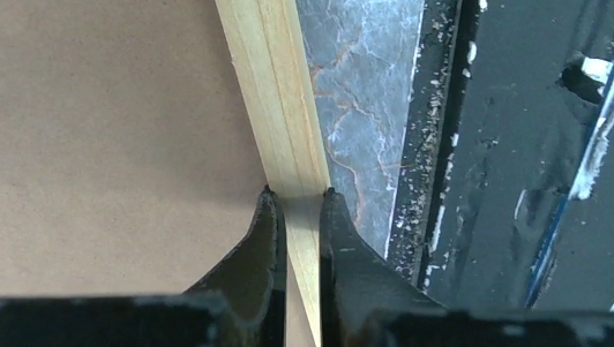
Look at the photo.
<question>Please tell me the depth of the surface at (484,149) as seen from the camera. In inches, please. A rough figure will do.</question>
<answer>About 9 in.</answer>
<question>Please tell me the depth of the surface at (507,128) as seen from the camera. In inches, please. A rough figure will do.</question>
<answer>About 8 in.</answer>
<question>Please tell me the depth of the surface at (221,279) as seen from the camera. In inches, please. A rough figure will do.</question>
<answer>About 3 in.</answer>
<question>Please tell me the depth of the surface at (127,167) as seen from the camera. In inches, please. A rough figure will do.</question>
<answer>About 9 in.</answer>
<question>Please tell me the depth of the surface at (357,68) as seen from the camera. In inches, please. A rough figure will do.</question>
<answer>About 8 in.</answer>
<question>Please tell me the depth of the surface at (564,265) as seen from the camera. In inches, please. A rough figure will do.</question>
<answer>About 11 in.</answer>
